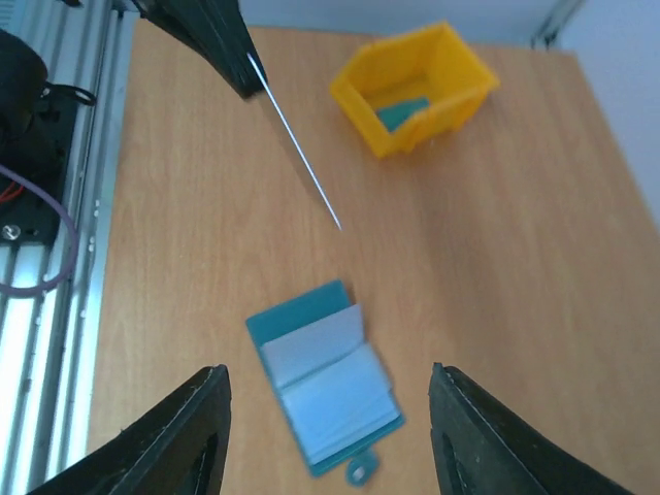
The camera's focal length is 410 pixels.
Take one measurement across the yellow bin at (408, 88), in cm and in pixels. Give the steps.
Actual size ≈ 14.0 cm
Edge pixels: (381, 40), (446, 130)
Size in the image = √((446 - 381)² + (130 - 40)²) = 111 px
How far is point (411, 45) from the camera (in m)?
0.53
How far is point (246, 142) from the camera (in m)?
0.50
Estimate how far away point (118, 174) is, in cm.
45.2
